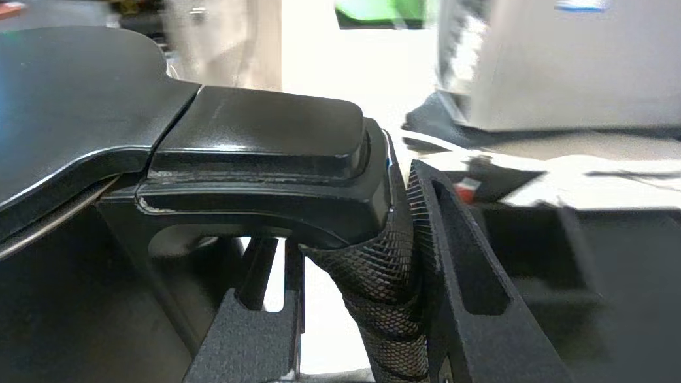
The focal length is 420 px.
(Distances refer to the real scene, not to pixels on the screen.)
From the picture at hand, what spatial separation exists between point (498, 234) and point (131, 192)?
1.053ft

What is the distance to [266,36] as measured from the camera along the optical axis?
56.94 inches

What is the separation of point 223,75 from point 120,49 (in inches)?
61.65

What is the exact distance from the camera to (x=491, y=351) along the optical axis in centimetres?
7.0

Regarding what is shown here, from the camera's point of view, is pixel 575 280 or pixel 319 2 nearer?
pixel 575 280

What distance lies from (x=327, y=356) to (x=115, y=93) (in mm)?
272

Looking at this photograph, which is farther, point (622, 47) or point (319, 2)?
point (319, 2)

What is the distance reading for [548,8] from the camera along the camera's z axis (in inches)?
16.93

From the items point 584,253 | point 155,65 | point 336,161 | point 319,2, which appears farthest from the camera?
point 319,2

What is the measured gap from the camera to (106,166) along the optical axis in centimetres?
7.5

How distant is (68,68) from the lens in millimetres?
96

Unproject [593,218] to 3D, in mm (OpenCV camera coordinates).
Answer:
(249, 27, 428)

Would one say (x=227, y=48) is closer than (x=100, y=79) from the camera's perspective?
No

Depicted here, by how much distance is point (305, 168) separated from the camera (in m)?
0.075

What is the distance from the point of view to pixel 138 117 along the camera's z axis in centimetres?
8.0

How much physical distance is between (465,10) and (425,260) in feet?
1.485

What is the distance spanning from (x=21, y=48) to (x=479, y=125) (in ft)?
1.594

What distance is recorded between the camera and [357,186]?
0.249 feet

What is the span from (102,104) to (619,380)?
37.4cm

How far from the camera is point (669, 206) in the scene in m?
0.450

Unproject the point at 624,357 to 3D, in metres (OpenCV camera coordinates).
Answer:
(0.214, 0.126, 0.326)

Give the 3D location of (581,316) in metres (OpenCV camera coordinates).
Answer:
(0.172, 0.089, 0.308)

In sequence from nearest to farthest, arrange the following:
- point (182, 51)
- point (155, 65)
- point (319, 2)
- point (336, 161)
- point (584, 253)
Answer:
point (336, 161) → point (155, 65) → point (584, 253) → point (319, 2) → point (182, 51)
